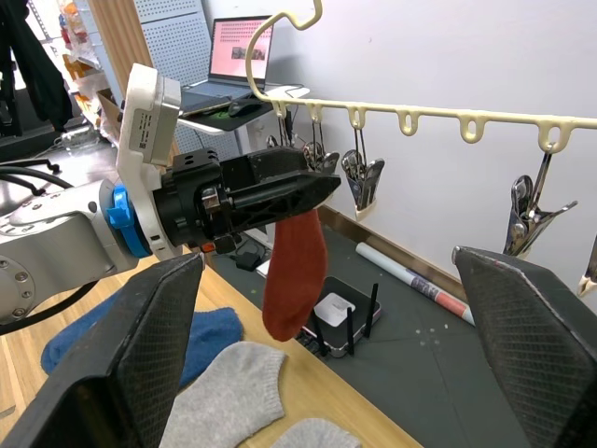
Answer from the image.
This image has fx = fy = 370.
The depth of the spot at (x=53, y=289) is 22 centimeters.
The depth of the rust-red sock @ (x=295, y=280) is 32 centimeters.
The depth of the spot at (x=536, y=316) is 7 centimeters.
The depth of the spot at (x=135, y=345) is 6 centimeters.
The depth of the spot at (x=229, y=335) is 40 centimeters.
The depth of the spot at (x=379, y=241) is 141 centimeters.
